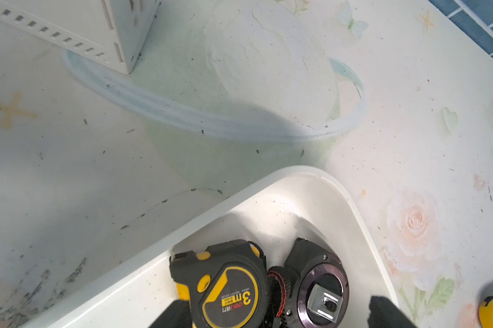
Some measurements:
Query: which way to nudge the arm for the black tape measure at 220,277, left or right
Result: Left.
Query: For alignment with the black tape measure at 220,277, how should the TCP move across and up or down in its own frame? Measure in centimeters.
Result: Left by 4.0 cm and down by 5.1 cm.
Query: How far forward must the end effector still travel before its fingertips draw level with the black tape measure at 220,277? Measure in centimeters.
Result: About 5.3 cm.
